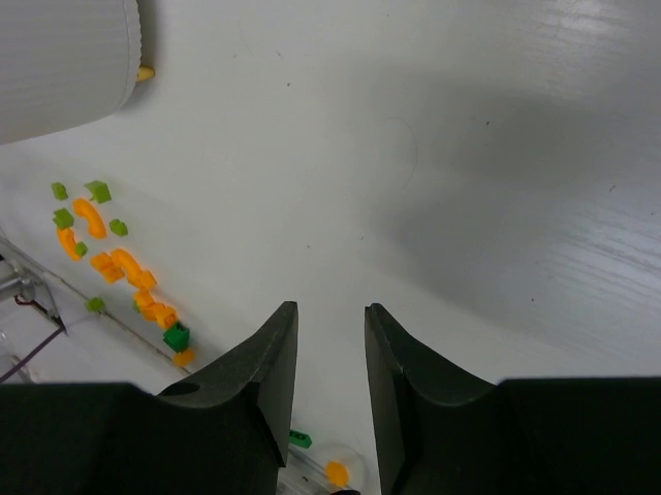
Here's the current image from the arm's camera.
The answer for where the green lego @ [178, 335] is vertically in the image relative to the green brick @ [63, 219] is down.
The horizontal direction the green brick @ [63, 219] must move in the image to reach the green lego @ [178, 335] is right.
Vertical direction of the orange lego @ [84, 208] from the green lego @ [178, 335] in the frame: up
